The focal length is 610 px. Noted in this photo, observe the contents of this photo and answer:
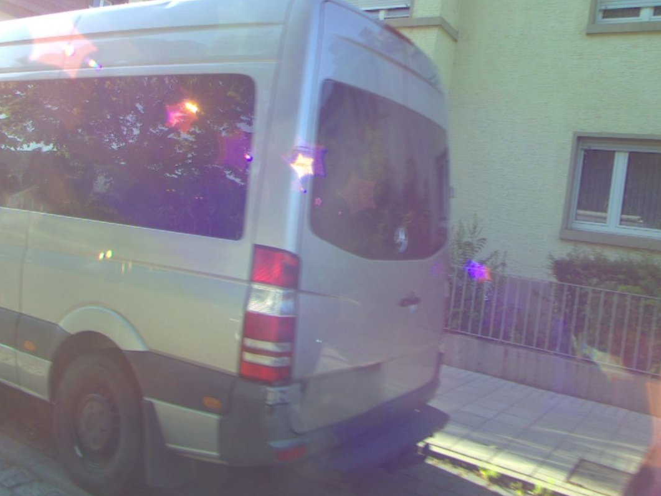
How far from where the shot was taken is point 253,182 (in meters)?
2.76

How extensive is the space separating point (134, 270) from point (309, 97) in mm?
1234

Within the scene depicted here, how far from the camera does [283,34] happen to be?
9.39 ft

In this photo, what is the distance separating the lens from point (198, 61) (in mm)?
3094

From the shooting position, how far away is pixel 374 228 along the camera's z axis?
316 centimetres

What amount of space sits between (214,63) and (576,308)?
5106 millimetres

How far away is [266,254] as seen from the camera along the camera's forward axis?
2697mm

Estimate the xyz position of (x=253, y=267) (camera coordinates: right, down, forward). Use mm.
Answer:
(-331, 79, 2685)

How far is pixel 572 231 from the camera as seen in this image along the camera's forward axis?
30.4 ft

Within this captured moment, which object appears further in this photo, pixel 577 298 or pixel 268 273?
pixel 577 298

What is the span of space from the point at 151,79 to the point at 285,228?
1213 millimetres

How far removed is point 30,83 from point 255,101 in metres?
1.92

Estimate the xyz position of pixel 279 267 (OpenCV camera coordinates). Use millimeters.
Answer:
(-211, 79, 2576)

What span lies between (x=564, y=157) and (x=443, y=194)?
20.1ft

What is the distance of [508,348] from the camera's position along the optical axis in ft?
21.9

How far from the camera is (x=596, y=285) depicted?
635cm

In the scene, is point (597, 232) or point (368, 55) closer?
point (368, 55)

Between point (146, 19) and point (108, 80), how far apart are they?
15.7 inches

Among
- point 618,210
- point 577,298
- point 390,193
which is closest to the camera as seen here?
point 390,193

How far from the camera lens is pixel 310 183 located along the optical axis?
275 centimetres

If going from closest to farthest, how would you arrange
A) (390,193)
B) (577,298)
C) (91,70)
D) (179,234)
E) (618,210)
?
(179,234)
(390,193)
(91,70)
(577,298)
(618,210)

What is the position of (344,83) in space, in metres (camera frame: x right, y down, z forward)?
(0.07, -0.75, 2.91)
